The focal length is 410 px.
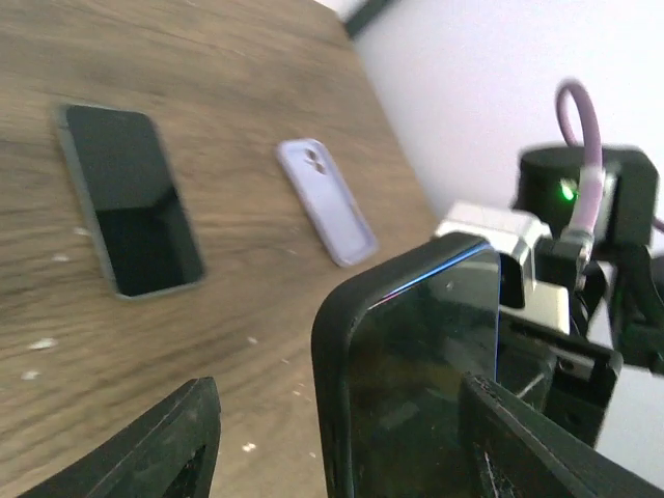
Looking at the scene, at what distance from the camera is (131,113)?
316 mm

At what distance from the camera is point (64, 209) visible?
0.262 metres

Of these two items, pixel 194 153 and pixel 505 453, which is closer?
pixel 505 453

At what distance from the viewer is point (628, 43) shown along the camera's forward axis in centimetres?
54.5

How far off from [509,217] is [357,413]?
0.112 metres

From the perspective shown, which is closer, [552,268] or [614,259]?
[552,268]

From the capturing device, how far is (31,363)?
218mm

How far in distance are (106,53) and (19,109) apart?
0.100 meters

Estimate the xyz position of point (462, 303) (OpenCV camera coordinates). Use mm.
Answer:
(38, 15, 123)

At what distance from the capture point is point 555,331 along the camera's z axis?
7.57 inches

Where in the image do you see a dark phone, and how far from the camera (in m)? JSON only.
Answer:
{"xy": [130, 198], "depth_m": 0.289}

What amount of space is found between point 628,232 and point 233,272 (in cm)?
27.6

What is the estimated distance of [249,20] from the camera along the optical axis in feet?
1.674

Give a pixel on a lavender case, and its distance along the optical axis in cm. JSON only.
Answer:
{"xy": [327, 202], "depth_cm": 46.7}

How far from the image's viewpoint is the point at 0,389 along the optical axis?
20.5 centimetres

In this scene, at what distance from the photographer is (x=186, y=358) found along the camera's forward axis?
0.921 ft

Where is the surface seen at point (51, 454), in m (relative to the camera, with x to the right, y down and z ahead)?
(-0.148, 0.105, 0.209)

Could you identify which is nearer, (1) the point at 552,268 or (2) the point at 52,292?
(1) the point at 552,268

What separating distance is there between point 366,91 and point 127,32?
410mm
